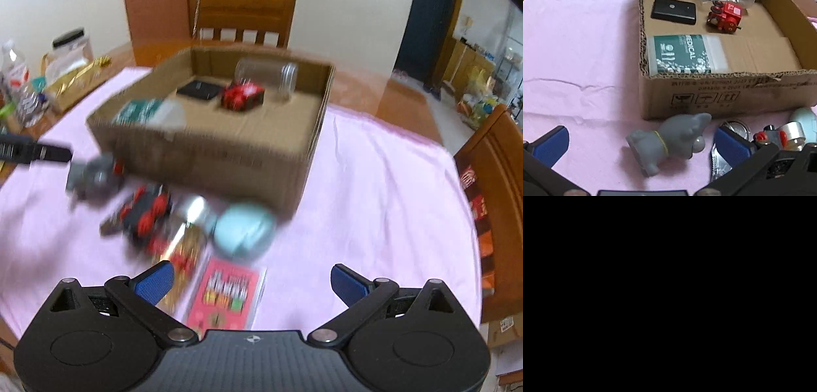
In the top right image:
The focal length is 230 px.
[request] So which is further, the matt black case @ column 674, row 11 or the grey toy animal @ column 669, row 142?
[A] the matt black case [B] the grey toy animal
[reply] A
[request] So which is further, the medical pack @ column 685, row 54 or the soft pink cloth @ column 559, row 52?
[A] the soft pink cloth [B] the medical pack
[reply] A
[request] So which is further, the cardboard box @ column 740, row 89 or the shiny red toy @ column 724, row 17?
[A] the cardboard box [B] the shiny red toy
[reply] B
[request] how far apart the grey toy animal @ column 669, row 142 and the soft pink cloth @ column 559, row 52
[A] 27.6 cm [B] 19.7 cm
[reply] B
